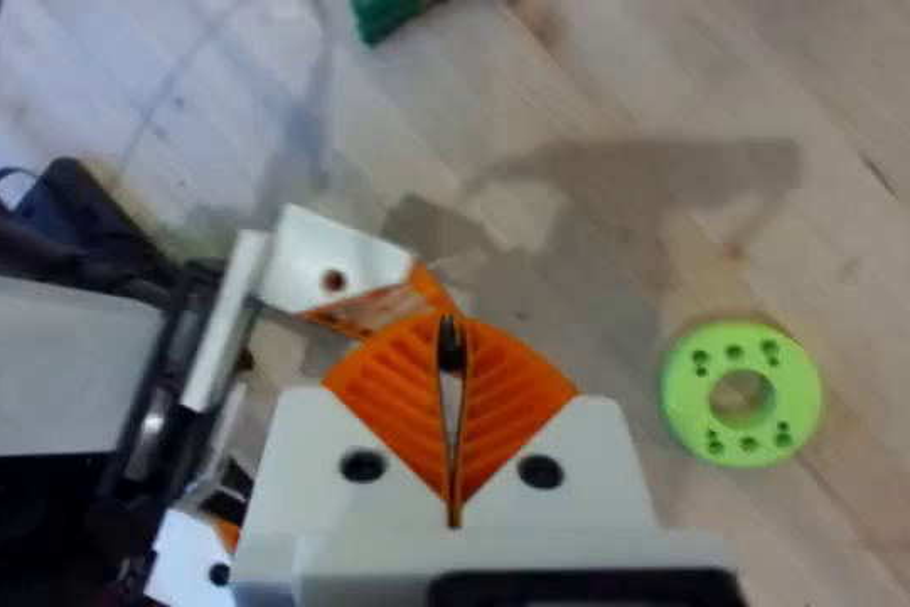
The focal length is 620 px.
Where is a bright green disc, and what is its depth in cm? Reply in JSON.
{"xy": [742, 439], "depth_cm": 38.0}
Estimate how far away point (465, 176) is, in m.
0.391
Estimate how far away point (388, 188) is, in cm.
40.2
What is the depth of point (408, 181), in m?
0.399
